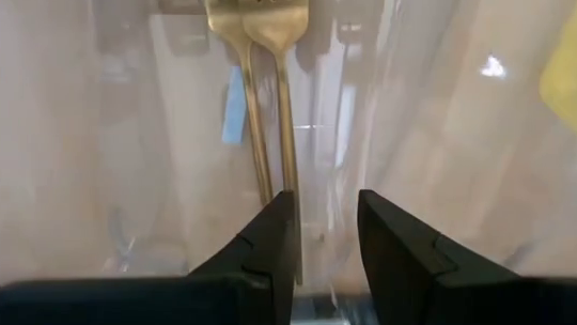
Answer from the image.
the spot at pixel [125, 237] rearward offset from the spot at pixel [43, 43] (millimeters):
59
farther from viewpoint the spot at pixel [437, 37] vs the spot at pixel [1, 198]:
spot at pixel [1, 198]
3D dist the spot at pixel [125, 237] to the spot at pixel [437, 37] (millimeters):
197
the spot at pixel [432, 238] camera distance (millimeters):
73
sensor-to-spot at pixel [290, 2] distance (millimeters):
134
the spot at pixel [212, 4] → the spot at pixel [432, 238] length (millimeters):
117
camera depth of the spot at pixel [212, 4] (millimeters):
135
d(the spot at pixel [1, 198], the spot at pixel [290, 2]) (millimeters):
179
